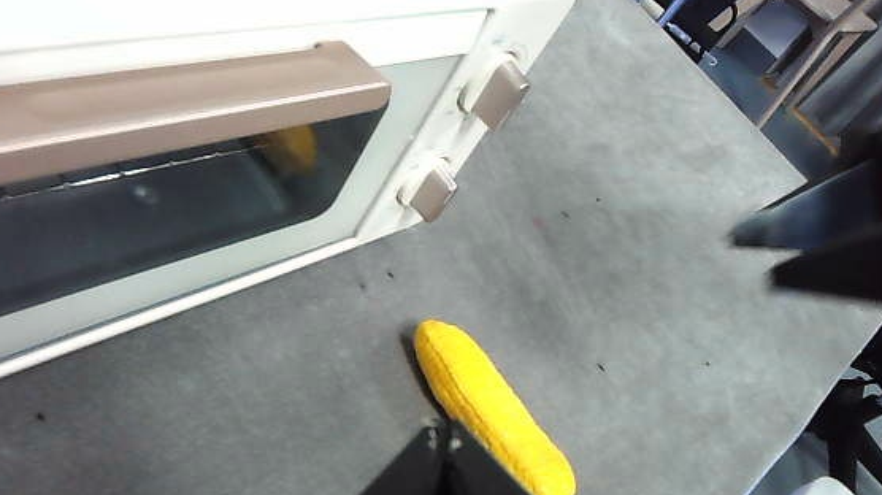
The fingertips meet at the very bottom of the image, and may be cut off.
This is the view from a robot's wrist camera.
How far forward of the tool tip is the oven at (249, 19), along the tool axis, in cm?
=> Something like 13.2 centimeters.
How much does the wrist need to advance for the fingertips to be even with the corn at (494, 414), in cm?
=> About 24.5 centimeters.
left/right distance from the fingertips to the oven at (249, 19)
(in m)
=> That's 0.060 meters left.
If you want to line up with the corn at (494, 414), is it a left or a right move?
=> That's right.
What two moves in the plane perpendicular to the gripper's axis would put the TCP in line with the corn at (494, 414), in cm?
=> It's 2.7 centimeters right and 12.8 centimeters down in the gripper's frame.
